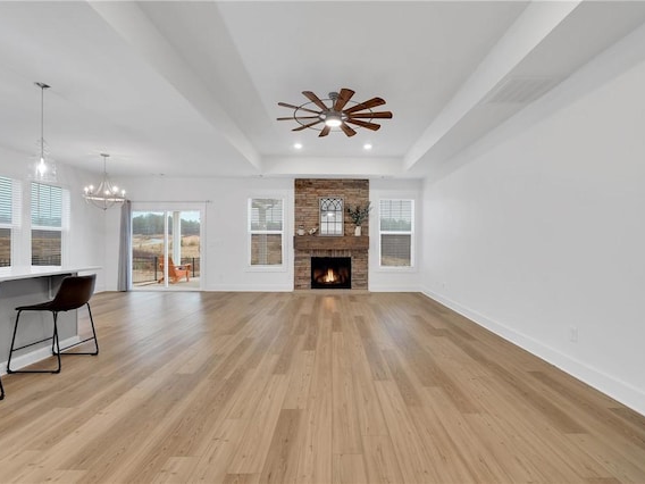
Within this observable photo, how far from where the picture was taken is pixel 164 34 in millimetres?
2996

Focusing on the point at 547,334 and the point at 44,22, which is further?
the point at 547,334

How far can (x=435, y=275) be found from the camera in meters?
6.78

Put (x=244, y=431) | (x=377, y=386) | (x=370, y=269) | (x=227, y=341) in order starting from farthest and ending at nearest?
1. (x=370, y=269)
2. (x=227, y=341)
3. (x=377, y=386)
4. (x=244, y=431)

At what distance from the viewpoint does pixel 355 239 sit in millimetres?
7718

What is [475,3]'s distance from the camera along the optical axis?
252 cm

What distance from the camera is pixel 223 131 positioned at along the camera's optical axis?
4747mm

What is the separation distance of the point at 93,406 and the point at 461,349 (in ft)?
11.2

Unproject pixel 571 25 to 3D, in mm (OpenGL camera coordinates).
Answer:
(1752, 1518, -2205)

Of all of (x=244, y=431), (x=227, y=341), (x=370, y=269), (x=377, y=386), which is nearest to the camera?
(x=244, y=431)

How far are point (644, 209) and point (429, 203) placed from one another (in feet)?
16.7

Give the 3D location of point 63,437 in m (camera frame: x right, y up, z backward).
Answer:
(-1.56, -1.18, -2.01)

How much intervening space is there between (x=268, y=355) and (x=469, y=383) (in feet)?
6.39

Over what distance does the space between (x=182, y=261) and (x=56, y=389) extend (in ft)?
19.4

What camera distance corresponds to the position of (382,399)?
2.42 metres

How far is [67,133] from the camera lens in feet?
15.8

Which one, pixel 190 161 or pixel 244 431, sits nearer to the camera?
pixel 244 431

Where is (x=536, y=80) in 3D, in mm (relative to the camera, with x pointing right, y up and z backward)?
(2008, 1515, -2954)

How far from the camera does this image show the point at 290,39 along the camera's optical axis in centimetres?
304

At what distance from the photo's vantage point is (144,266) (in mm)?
8246

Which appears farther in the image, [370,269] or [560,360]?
[370,269]

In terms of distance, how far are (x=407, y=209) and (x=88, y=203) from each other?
24.4ft

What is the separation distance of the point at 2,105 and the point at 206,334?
11.6 feet
